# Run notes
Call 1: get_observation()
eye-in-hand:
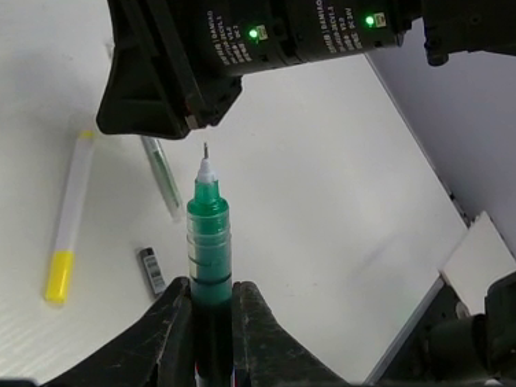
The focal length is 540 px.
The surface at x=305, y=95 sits 23.1 inches from the camera.
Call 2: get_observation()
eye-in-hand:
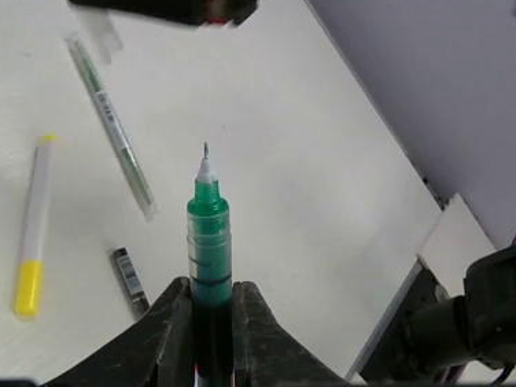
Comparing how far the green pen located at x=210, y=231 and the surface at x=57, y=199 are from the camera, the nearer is the green pen located at x=210, y=231.
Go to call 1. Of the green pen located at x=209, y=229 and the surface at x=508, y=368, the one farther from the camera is the surface at x=508, y=368.
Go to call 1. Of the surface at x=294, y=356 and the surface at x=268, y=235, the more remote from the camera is the surface at x=268, y=235.
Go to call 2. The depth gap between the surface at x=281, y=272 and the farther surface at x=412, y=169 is 10.0 inches.
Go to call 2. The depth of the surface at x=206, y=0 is 9.8 inches.
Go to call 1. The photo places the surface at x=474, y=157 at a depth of 29.2 inches.
